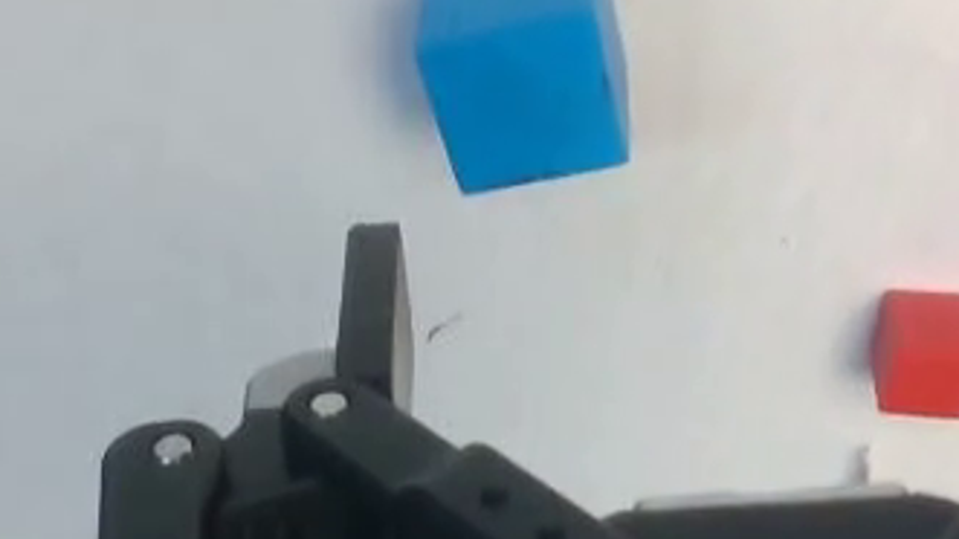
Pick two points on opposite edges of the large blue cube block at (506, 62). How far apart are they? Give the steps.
Actual size ≈ 5.4 cm
Endpoints: (423, 79), (619, 40)
Apparent size = √((619 − 423)² + (79 − 40)²) = 200 px
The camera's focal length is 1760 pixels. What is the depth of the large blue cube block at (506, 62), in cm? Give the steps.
Distance from the camera = focal length × actual size / apparent size = 1760 × 5.4 / 200 = 47.5 cm
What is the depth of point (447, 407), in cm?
61.8
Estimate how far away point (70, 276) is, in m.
0.592
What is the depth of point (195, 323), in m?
0.601
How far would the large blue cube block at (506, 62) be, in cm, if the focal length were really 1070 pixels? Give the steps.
Distance from the camera = focal length × actual size / apparent size = 1070 × 5.4 / 200 = 28.9 cm
